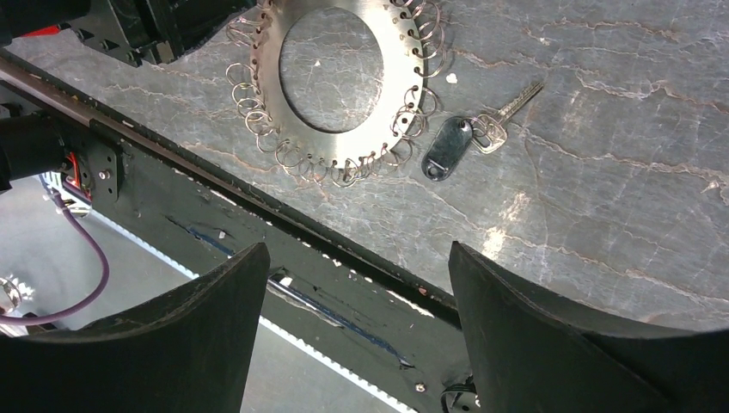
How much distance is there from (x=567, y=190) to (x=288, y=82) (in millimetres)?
213

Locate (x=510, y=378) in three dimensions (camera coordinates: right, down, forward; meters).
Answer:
(0.036, 0.042, 0.090)

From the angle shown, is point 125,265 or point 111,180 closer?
point 111,180

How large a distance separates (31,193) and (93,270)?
0.133 m

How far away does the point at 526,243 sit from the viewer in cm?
25.8

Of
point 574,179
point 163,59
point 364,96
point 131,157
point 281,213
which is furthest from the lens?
point 131,157

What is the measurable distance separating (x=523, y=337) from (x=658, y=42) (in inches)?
7.78

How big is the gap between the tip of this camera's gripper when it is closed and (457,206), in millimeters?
140

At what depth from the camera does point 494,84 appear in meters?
0.229

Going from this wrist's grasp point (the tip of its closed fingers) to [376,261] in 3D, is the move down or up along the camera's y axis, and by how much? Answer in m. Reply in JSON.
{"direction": "down", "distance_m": 0.028}

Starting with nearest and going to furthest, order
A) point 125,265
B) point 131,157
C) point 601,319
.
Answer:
point 601,319
point 131,157
point 125,265

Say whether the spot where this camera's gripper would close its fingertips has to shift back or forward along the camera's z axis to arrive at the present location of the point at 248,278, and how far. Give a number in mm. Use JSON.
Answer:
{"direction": "back", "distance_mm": 27}

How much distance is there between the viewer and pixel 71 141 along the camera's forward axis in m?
0.407

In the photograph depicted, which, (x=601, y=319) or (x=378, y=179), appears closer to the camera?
(x=601, y=319)

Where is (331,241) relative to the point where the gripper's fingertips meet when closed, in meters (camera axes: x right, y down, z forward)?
(-0.026, 0.012, 0.178)

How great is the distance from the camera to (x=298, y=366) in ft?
1.330

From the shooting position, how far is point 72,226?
1.605 ft

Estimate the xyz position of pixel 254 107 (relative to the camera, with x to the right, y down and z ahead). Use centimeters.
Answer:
(-8.9, -8.3, 30.6)

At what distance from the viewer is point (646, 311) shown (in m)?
0.243

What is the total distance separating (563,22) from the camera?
20.4 cm

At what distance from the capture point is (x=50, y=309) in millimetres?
617

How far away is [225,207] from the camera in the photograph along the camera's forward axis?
0.364 meters

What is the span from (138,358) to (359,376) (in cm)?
34.0

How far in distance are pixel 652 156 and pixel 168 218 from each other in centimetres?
42.4

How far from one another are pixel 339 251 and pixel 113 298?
38.9 cm

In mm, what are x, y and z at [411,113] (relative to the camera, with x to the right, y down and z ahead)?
(32, -62, 243)

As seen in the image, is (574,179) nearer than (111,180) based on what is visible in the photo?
Yes
